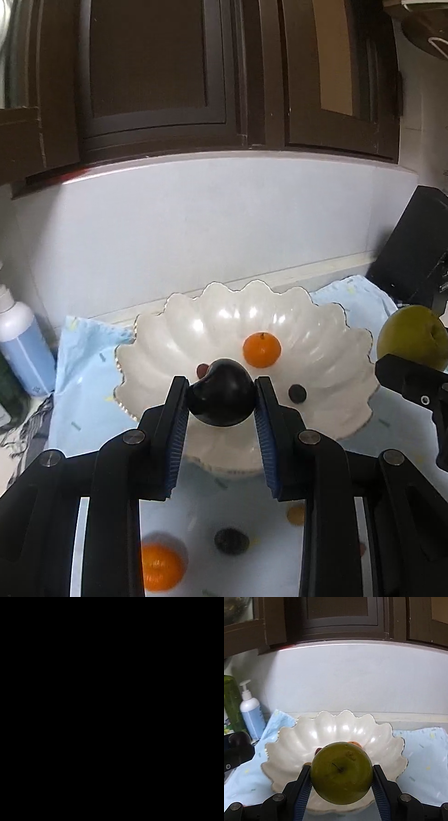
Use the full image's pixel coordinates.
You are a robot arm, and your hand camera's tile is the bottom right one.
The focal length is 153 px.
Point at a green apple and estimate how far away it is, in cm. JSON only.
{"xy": [341, 773], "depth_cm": 9.5}
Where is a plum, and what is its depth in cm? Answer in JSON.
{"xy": [240, 740], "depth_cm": 13.3}
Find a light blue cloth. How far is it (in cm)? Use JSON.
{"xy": [426, 762], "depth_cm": 31.7}
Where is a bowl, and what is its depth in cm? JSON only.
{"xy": [290, 740], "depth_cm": 35.4}
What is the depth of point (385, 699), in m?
0.396
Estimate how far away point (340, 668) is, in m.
0.359
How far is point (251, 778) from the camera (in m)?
0.295
